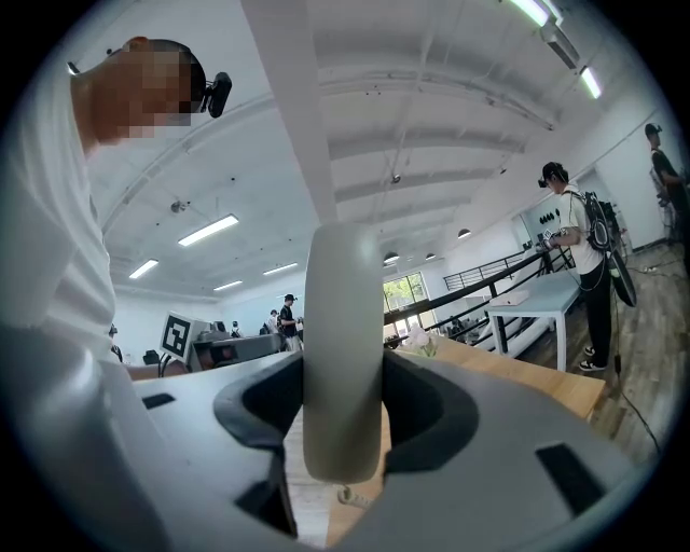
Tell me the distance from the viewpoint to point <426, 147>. I'd estimate 242 cm.
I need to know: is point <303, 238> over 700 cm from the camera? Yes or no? no
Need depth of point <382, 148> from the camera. It's roughly 240 cm from the lens.
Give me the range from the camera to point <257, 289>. 590 cm or so.
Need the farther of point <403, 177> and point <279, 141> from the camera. Point <403, 177> is deeper.
